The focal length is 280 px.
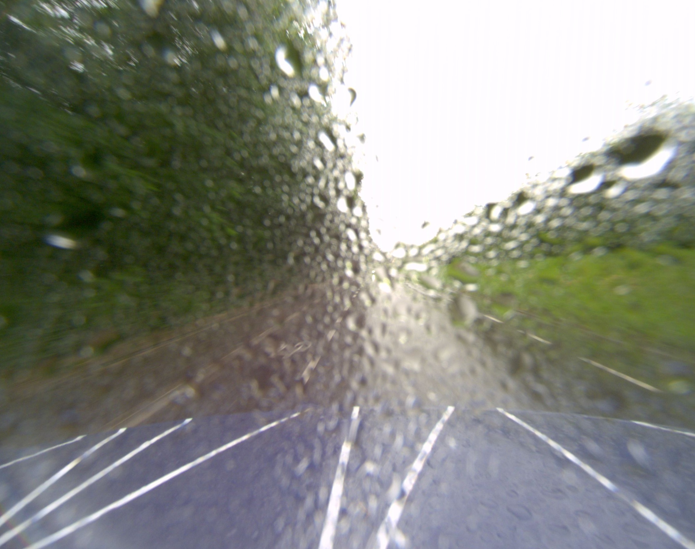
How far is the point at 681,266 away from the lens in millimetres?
6027

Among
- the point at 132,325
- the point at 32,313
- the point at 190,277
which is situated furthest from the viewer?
the point at 190,277

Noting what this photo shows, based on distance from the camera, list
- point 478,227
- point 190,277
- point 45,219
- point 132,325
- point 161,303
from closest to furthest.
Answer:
point 45,219
point 132,325
point 161,303
point 190,277
point 478,227

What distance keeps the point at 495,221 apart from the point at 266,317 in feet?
52.5

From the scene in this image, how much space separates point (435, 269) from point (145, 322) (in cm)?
2958

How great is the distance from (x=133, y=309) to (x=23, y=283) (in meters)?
1.47

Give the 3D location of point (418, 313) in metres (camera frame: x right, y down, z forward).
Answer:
(2.47, 1.31, 9.55)

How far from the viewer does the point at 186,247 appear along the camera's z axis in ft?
23.5

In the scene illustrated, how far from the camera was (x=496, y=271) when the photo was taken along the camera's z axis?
49.8 feet

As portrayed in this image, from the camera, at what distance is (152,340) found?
6.00 meters

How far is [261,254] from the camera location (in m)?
11.9

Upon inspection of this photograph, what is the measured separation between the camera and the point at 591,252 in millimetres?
10257

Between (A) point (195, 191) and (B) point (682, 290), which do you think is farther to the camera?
(B) point (682, 290)

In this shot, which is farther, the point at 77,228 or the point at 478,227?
the point at 478,227

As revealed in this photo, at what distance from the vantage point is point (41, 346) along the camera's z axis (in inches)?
157

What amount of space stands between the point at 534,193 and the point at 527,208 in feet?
3.84

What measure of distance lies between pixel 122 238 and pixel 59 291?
5.05 feet

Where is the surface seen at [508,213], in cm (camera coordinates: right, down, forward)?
(940, -358, 1585)

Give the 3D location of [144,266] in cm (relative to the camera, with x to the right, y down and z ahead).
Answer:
(-441, -18, 628)

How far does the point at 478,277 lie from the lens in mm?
16007

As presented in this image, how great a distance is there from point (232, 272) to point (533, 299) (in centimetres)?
995

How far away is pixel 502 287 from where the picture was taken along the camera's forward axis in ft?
38.6

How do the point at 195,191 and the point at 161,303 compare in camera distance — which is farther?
the point at 161,303
